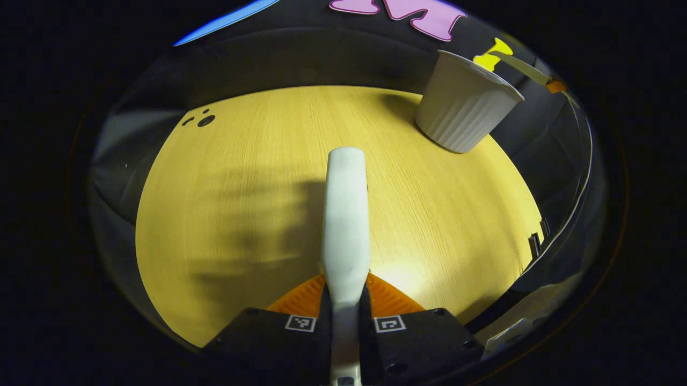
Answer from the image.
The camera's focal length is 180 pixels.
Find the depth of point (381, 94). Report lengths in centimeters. 44.5 centimeters
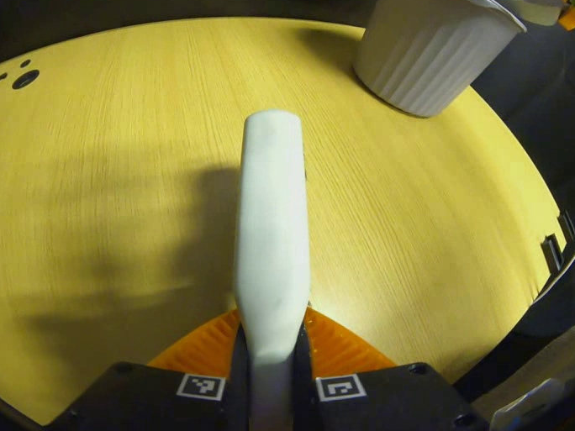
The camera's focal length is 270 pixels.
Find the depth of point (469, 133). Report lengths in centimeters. 40.1 centimeters
